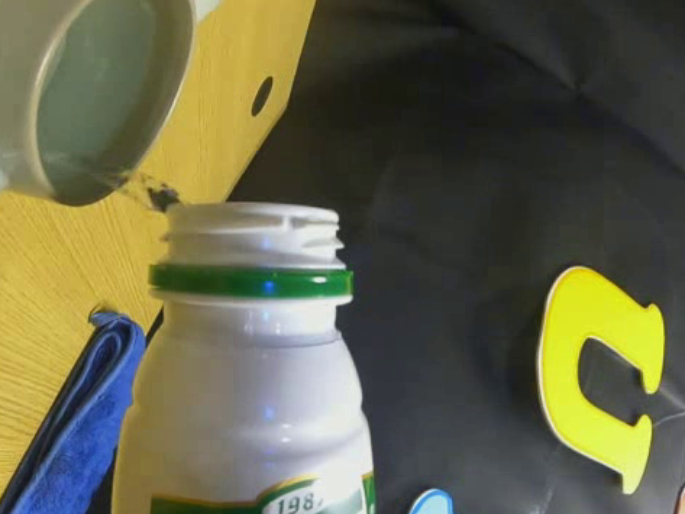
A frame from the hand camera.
Measured from the camera, the closer of the spot at (77, 325) and the spot at (616, 184) is the spot at (77, 325).
The distance from the camera to the spot at (482, 333) comes out to 0.54 metres.
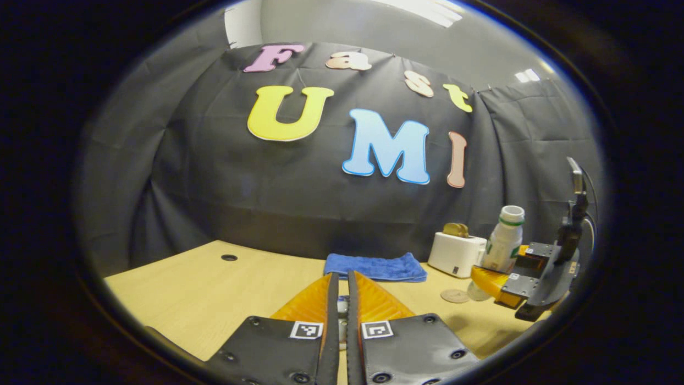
The distance from the camera to the spot at (333, 256) comes out to 0.61 metres.
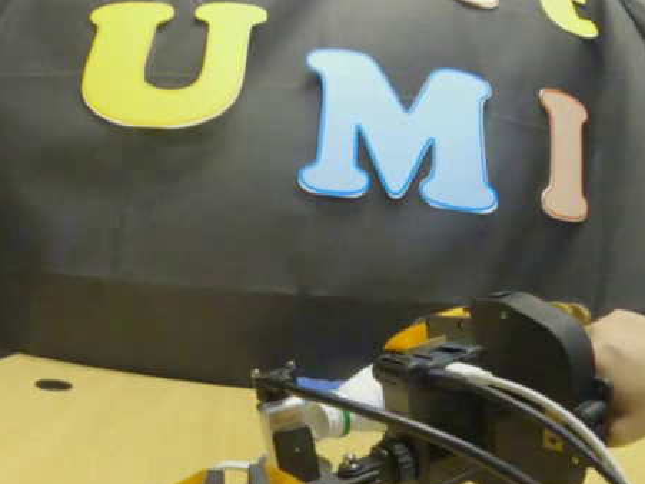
The distance from the camera to the spot at (73, 385) comes out to 0.59 metres.
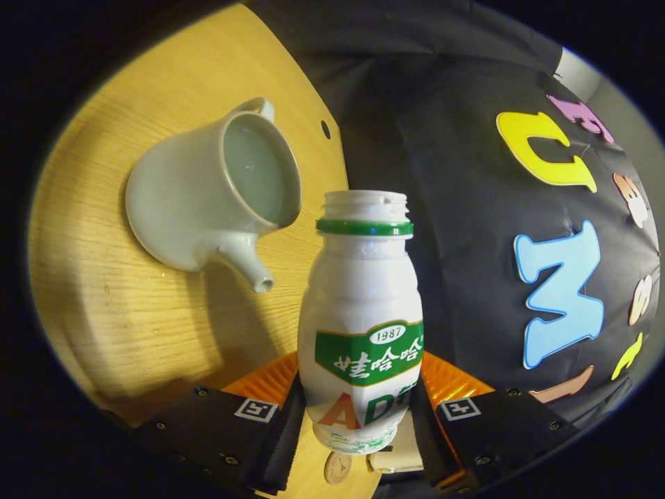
The distance from the camera to the spot at (363, 134) comes out to 0.50 metres.
